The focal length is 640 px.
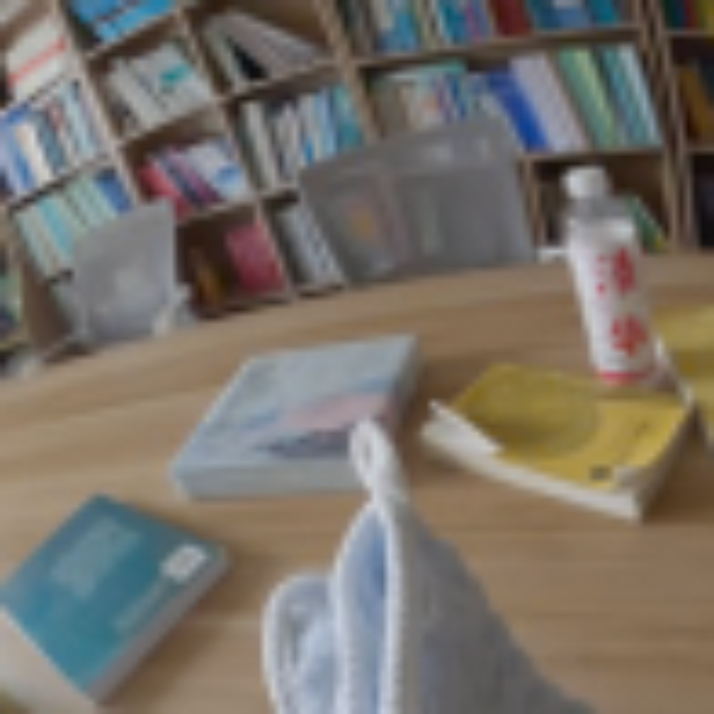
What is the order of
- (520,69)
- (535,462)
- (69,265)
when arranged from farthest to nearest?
(69,265) → (520,69) → (535,462)

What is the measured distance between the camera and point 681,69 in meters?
1.442

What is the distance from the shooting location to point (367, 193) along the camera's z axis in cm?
134.9

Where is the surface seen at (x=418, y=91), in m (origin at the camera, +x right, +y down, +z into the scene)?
(0.166, -0.783, 1.717)

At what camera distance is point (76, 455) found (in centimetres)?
82.3

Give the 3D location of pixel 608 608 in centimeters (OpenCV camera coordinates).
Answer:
(16.4, 15.5, 36.6)

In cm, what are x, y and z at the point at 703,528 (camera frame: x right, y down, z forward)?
(25.1, 10.9, 40.0)

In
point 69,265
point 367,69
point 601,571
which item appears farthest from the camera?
point 69,265

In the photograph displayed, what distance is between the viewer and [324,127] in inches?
71.49

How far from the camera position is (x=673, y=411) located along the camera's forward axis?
1.609 feet

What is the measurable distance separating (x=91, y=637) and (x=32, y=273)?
220.6 cm

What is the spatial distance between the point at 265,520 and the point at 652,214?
161.7cm

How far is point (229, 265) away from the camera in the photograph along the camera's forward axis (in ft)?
7.131

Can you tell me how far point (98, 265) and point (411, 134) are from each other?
1.279m

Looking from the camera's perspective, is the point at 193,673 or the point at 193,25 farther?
the point at 193,25

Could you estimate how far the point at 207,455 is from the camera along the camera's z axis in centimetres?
60.8

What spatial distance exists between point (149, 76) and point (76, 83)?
317 mm

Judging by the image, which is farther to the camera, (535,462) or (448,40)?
(448,40)

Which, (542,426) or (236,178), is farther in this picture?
(236,178)

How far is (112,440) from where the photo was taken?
81.8 cm

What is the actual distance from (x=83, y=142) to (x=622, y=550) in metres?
2.187

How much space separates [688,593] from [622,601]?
0.046 m

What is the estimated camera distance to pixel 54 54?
187.2cm
